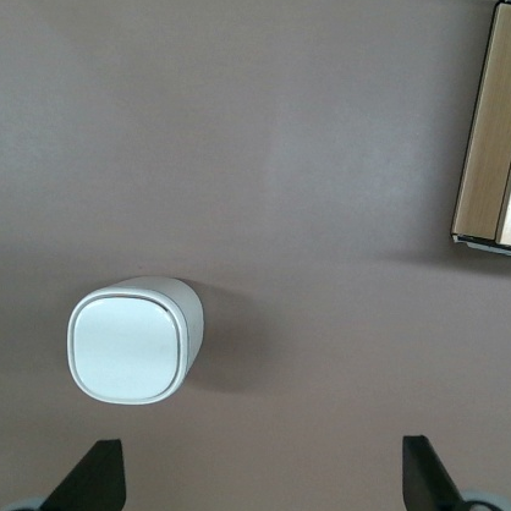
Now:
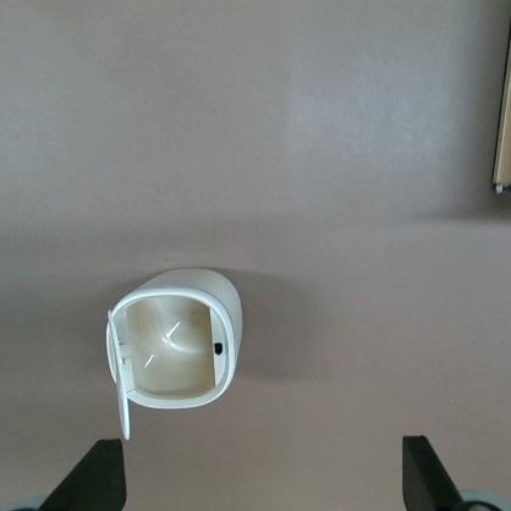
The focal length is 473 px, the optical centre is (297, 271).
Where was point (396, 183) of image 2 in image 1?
[362, 222]
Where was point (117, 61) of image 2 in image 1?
[121, 82]
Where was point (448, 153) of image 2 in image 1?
[411, 200]
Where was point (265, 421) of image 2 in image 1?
[214, 434]
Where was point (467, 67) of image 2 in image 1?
[436, 126]
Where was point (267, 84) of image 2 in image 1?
[253, 119]
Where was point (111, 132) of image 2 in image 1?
[106, 144]
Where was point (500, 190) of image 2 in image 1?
[456, 239]
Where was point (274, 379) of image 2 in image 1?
[227, 394]
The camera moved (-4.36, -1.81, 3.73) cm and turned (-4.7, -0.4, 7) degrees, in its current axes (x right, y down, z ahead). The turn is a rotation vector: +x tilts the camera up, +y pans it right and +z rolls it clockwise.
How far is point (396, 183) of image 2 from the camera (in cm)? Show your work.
Same point in image 1: (362, 222)
Lens distortion: small
With the camera's turn undone = (362, 222) rotated by (4.7, 0.4, -7) degrees = (357, 174)
Shift in x = 357 − 396 = -39 px
Pixels from centre = 357 − 297 = 60 px
Depth = (focal length × move right − pixels from centre × move ahead) ÷ shift = (473 × (-4.36) − 60 × 3.73) ÷ (-39) = (-2062.28 − 223.8) ÷ (-39) = -2286.08 ÷ (-39) = 58.6 cm
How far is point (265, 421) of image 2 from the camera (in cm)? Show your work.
Same point in image 1: (214, 434)
Lens distortion: small
With the camera's turn undone = (214, 434) rotated by (4.7, 0.4, -7) degrees = (237, 400)
Shift in x = 237 − 265 = -28 px
Pixels from centre = 237 − 297 = -60 px
Depth = (focal length × move right − pixels from centre × move ahead) ÷ shift = (473 × (-4.36) − (-60) × 3.73) ÷ (-28) = (-2062.28 − (-223.8)) ÷ (-28) = -1838.48 ÷ (-28) = 65.7 cm
